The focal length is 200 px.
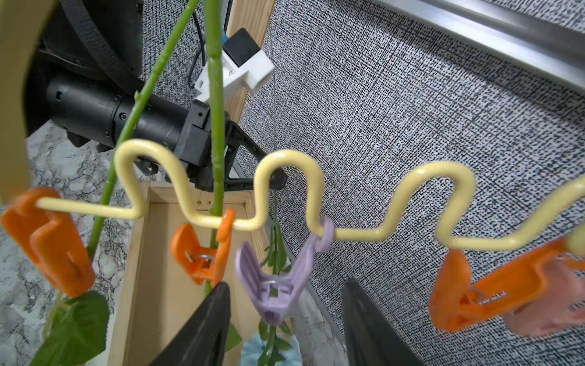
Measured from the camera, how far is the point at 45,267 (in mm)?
98

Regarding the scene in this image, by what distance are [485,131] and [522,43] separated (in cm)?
8.0

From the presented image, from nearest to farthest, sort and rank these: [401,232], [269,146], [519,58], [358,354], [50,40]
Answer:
1. [358,354]
2. [50,40]
3. [519,58]
4. [401,232]
5. [269,146]

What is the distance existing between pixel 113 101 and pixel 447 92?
1.146 feet

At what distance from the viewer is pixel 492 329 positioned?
238 mm

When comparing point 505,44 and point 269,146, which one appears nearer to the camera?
point 505,44

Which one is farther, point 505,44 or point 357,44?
point 357,44

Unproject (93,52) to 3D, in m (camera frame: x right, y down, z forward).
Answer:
(-0.118, -0.072, 0.125)

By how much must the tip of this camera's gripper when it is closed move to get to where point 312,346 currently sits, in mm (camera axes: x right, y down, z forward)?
(49, 245, 291)

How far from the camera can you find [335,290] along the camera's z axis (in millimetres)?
403

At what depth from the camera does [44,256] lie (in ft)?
0.307

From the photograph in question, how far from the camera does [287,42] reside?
470 mm

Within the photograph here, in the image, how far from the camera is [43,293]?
290mm

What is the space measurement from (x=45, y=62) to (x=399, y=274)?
0.427 meters

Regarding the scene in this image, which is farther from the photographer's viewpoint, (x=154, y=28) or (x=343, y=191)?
(x=154, y=28)

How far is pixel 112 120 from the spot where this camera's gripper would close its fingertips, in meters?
0.169

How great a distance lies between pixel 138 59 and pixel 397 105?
1.036 ft

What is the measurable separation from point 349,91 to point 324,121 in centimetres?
7.2

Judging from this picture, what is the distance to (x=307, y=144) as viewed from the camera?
457 millimetres

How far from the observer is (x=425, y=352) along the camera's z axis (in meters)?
0.302

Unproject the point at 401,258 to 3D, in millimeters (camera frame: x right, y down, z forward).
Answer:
(175, 113, 312)

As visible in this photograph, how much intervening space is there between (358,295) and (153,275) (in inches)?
15.35

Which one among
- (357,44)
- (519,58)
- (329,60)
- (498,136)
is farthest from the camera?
(329,60)

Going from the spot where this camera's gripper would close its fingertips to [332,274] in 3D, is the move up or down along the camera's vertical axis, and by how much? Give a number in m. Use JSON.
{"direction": "down", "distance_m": 0.127}

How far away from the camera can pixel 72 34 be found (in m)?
0.121

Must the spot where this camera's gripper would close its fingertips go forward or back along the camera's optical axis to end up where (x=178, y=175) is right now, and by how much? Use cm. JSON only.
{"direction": "back", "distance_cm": 2.5}

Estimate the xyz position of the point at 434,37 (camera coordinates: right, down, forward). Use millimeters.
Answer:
(190, -169, 261)
